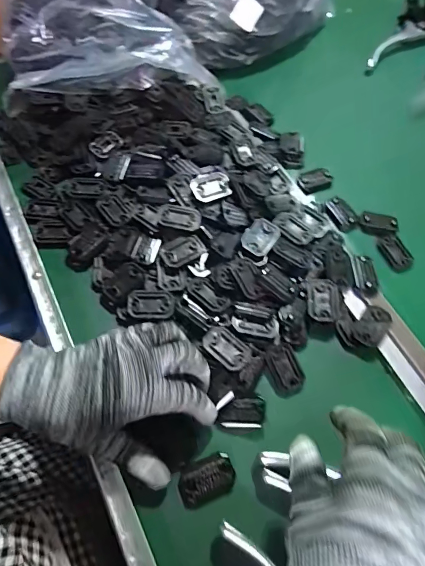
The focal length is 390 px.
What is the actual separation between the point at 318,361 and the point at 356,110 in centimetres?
42.0

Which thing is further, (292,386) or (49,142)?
(49,142)

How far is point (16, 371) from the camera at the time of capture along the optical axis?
0.275m

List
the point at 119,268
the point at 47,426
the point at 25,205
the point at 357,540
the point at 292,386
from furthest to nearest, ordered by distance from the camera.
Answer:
the point at 25,205
the point at 119,268
the point at 292,386
the point at 47,426
the point at 357,540

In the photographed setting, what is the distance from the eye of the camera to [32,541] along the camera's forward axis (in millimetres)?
304

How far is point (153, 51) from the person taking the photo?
42.4 centimetres

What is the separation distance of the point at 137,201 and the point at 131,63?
151mm

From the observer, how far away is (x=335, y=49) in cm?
57.2

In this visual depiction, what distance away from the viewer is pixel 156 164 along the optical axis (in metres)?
0.426

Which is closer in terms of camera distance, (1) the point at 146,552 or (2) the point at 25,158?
(1) the point at 146,552

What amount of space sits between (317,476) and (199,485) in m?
0.104

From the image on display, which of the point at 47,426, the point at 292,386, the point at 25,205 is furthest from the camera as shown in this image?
the point at 25,205

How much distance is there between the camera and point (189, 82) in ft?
1.626

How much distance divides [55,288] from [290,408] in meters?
0.248

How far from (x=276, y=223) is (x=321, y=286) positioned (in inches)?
3.20

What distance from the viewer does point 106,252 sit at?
1.272ft

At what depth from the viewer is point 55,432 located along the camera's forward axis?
10.65 inches

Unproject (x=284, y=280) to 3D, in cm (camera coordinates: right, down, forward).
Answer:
(7.0, -0.2, 37.9)

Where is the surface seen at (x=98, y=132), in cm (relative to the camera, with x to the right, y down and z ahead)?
(-13.3, -17.6, 45.4)

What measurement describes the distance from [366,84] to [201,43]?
25.1 centimetres

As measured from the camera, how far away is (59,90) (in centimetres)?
42.9

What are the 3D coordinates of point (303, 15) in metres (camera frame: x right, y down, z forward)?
(0.132, -0.387, 0.561)
